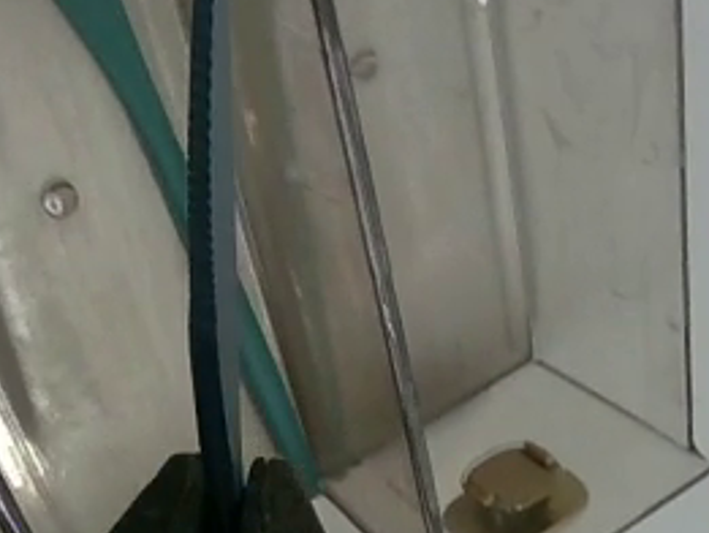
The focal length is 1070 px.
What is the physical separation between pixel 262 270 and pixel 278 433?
45 mm

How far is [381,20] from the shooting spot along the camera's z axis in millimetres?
250

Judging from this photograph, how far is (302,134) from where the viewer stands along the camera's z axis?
0.817 ft

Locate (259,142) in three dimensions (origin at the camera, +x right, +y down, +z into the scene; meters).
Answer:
(-0.022, -0.028, 0.243)

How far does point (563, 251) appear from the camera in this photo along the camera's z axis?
0.944ft

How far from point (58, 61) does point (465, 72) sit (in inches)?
4.08

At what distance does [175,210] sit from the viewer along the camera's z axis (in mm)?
237

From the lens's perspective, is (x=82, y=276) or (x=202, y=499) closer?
(x=202, y=499)

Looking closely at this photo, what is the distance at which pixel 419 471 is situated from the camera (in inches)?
10.16

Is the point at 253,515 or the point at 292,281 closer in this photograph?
the point at 253,515

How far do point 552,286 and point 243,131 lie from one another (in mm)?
107

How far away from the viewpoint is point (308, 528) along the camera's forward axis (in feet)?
0.366

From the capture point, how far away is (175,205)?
0.236m

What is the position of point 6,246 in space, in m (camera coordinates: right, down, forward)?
(-0.073, -0.004, 0.218)

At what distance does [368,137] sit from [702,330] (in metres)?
0.160

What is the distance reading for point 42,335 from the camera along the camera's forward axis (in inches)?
9.03

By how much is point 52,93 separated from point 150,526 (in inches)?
4.96

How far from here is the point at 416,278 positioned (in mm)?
284

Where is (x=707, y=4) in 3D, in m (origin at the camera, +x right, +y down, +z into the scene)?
(0.097, -0.072, 0.308)

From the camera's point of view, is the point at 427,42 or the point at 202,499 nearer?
the point at 202,499

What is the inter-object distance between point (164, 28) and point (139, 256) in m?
0.050

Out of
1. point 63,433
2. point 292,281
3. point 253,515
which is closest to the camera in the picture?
point 253,515

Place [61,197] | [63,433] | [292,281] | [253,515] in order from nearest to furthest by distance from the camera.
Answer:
[253,515]
[61,197]
[63,433]
[292,281]
